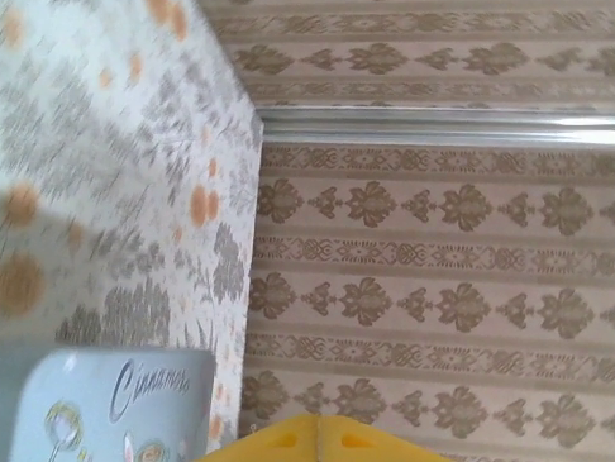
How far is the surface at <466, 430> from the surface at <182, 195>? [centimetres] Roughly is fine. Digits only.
49
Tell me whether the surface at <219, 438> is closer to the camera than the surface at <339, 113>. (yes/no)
yes
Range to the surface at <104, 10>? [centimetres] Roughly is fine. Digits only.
30
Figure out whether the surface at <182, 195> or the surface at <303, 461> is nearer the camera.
surface at <303, 461>
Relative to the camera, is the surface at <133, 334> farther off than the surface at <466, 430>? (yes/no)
no
